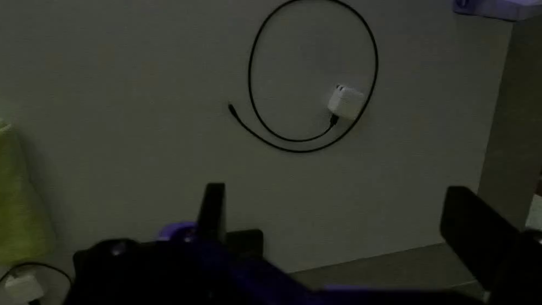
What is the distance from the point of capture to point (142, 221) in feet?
2.123

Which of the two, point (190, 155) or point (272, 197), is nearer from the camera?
point (190, 155)

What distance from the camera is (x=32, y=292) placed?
61.8 cm

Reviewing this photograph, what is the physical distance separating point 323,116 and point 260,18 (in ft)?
0.618

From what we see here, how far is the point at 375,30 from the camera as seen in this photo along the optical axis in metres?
0.623

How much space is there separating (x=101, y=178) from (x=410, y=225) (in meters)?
0.582

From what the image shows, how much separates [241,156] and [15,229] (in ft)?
1.116

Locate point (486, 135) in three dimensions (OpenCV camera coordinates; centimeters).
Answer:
(40.8, -3.1, 76.4)

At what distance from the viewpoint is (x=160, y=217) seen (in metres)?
0.652

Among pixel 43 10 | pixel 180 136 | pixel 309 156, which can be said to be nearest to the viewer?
pixel 43 10

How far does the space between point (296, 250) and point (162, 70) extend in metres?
0.408

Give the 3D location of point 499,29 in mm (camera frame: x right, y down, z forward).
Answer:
(383, -207, 680)

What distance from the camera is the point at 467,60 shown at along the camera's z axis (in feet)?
2.258

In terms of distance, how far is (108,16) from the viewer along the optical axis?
0.520 meters

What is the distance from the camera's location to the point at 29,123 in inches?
21.45

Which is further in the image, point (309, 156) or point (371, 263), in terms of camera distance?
point (371, 263)

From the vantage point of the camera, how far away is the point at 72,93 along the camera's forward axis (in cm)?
54.4

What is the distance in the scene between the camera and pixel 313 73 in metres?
0.625

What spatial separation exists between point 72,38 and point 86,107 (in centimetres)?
9.4

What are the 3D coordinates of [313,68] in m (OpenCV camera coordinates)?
(0.066, -0.131, 0.622)

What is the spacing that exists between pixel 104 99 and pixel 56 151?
0.341 ft

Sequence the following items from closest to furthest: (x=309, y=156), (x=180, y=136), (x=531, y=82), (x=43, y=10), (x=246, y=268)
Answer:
(x=246, y=268) → (x=43, y=10) → (x=180, y=136) → (x=309, y=156) → (x=531, y=82)
